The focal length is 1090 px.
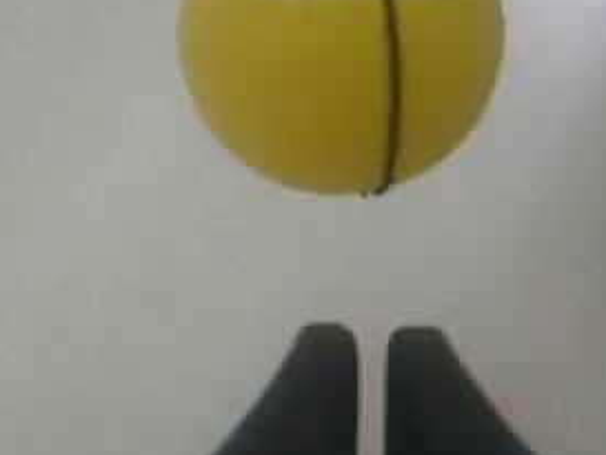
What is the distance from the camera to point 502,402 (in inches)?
12.43

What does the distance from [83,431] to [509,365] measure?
123 millimetres

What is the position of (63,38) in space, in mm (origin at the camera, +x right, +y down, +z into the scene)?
(-95, -75, 438)

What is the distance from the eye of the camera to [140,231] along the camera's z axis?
1.203ft

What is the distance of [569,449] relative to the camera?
30.5cm

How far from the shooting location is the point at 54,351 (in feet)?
1.100

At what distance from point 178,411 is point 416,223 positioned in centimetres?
10.2

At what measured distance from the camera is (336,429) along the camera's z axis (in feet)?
0.305

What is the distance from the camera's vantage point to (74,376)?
329 millimetres

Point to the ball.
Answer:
[340, 32]

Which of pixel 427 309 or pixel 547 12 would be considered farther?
pixel 547 12

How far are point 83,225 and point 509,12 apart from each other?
19.6cm

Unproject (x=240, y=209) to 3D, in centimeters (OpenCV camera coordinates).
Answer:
(-2.1, -0.6, 37.2)

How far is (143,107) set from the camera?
409 millimetres

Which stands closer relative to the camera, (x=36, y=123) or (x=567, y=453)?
(x=567, y=453)

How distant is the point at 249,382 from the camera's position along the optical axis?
324 mm

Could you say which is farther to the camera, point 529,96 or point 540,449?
point 529,96

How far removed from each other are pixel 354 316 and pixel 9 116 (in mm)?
156
